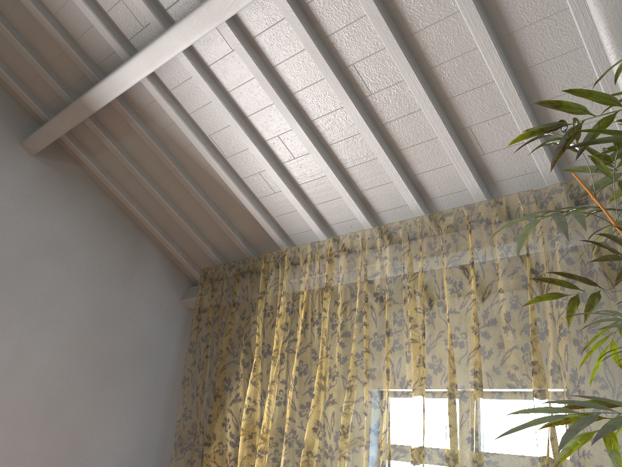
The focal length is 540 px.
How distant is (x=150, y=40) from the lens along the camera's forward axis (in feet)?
11.5

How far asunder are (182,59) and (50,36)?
46.0 inches

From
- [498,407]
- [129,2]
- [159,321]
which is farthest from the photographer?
[498,407]

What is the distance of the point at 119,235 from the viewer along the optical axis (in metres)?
4.99

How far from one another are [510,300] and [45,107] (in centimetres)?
905

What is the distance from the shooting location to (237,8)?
2789mm

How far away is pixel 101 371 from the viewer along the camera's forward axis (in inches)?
182

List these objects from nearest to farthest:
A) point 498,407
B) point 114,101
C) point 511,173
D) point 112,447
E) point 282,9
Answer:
point 282,9
point 511,173
point 114,101
point 112,447
point 498,407

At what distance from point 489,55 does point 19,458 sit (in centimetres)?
423

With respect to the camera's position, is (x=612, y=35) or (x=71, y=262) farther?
(x=71, y=262)

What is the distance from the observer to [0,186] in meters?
4.31

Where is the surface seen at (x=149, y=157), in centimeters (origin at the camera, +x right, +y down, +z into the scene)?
(-131, -62, 436)

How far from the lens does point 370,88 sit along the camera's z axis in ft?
10.2

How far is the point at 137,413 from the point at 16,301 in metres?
1.43

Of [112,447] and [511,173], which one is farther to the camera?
[112,447]

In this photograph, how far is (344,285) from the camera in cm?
1315

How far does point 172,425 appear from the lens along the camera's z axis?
16.5 ft

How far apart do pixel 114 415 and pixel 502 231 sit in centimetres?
825

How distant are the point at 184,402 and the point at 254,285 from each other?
383cm

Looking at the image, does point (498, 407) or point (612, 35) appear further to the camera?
point (498, 407)

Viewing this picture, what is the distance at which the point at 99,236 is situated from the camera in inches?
191

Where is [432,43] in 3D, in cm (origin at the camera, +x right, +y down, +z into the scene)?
(63, -98, 279)

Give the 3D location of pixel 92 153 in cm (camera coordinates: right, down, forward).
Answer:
(-188, -69, 464)
